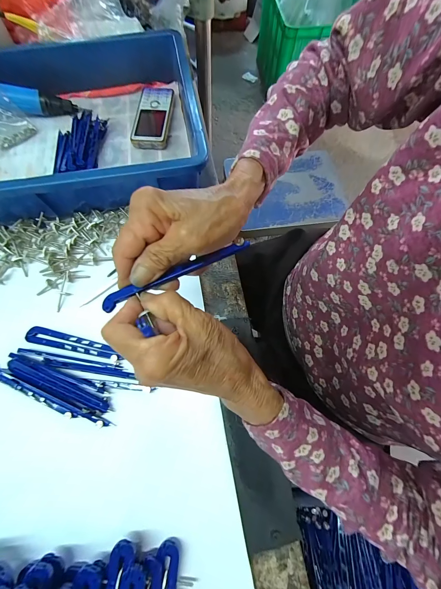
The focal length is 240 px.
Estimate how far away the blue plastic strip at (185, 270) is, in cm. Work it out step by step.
Edge pixels: (102, 307), (245, 241)
Actual span across the line of sight ≈ 12.2 cm
Span in the image = √((245 - 102)² + (307 - 241)²) = 157 px
Distance from the camera = focal length · actual span / span in the image = 240 · 12.2 / 157 = 18.6 cm
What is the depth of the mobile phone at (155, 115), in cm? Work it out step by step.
Edge pixels: (159, 87), (147, 149)
Actual span across the line of sight ≈ 10.4 cm
Span in the image = √((159 - 147)² + (149 - 87)²) = 63 px
Distance from the camera = focal length · actual span / span in the image = 240 · 10.4 / 63 = 39.6 cm
